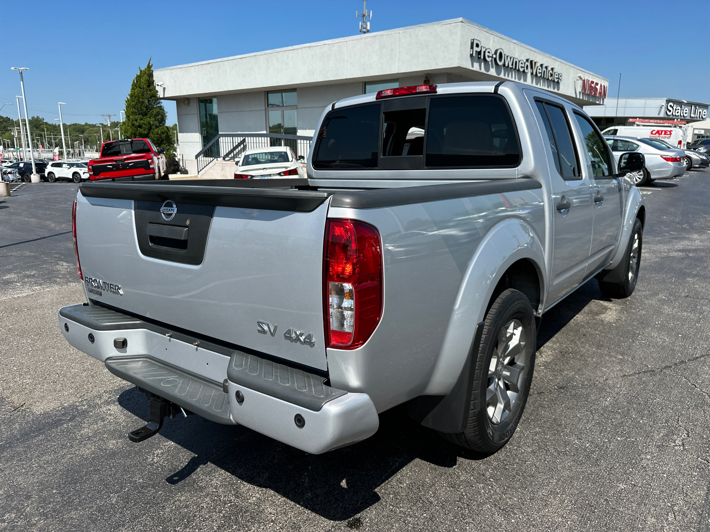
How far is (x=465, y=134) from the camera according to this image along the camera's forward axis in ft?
12.0

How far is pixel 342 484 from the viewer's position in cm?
279

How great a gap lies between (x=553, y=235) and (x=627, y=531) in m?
1.73

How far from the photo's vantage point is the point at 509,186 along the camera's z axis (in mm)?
2914

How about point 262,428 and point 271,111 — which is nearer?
point 262,428

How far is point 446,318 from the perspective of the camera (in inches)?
94.6

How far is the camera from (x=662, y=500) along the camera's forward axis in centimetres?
262

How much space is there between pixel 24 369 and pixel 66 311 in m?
1.67

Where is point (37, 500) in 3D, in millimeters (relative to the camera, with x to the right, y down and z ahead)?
(-1606, 1190, 2686)

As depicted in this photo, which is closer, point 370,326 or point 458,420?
point 370,326

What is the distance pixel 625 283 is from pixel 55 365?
5695 millimetres

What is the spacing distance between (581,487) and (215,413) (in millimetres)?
1890

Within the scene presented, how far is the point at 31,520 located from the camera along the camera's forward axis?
8.35 feet

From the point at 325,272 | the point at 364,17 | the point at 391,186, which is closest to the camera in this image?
the point at 325,272

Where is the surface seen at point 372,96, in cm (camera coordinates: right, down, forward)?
(14, -134, 421)

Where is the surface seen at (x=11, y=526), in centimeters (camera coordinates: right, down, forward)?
(-162, 123, 250)

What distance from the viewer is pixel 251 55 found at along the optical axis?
83.8 feet

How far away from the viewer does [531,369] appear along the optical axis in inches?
129

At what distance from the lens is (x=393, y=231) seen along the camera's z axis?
2.07 metres

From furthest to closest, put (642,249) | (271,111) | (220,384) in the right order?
1. (271,111)
2. (642,249)
3. (220,384)

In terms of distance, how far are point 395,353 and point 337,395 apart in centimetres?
30

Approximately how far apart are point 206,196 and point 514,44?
22206mm

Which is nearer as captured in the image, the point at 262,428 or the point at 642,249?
the point at 262,428
